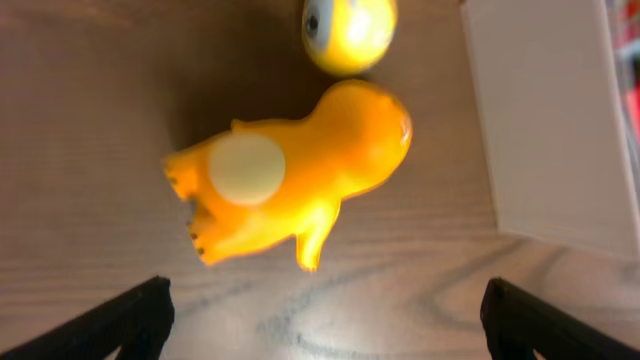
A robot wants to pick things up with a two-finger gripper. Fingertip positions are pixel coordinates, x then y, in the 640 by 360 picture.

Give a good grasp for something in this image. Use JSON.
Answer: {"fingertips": [[295, 91], [352, 222]]}

